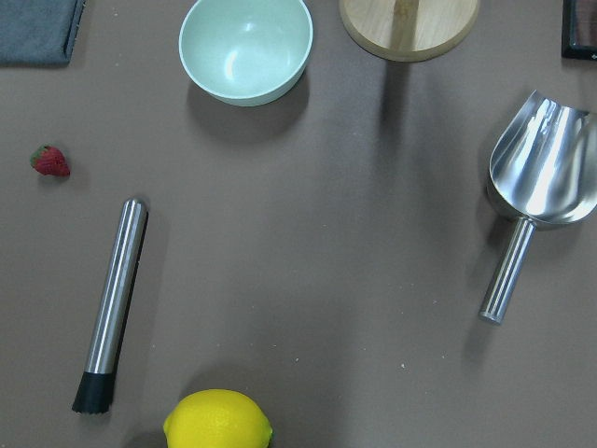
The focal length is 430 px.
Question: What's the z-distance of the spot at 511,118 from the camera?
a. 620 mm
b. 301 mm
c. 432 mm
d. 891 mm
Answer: c

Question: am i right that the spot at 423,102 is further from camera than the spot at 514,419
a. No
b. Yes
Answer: b

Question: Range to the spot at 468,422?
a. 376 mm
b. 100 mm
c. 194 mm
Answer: a

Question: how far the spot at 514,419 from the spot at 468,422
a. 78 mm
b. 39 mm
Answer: b

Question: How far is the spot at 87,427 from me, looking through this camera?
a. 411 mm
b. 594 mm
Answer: a

